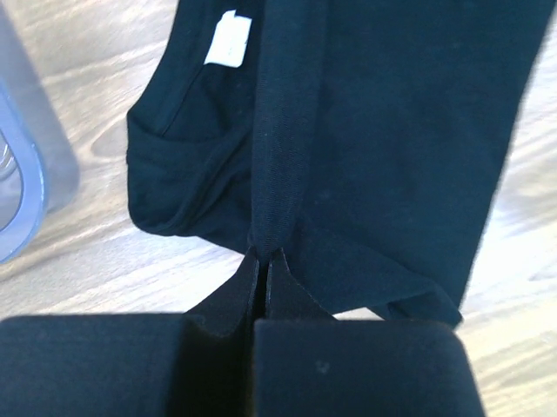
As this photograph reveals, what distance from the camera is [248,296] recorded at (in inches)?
3.59

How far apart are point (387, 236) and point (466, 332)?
103 millimetres

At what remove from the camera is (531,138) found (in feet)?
0.80

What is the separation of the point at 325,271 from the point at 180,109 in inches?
5.77

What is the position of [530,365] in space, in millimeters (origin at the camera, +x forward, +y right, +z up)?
(266, 197, -120)

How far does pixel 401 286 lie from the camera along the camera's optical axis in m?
0.24

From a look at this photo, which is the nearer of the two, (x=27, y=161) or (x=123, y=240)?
(x=27, y=161)

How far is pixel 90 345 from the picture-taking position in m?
0.03

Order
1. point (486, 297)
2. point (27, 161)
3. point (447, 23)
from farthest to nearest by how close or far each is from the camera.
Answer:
point (486, 297)
point (447, 23)
point (27, 161)

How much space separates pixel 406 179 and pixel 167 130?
0.557ft

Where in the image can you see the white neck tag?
[228,40]

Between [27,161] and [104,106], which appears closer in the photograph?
[27,161]

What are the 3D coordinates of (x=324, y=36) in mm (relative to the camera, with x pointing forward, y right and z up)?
(222, 28, 116)

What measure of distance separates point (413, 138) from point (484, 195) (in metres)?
0.07

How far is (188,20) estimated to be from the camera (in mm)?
225

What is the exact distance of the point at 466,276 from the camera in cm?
25.2

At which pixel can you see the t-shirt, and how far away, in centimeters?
(391, 148), 23.9 centimeters

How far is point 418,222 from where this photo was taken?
0.24m

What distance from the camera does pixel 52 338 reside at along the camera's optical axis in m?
0.03
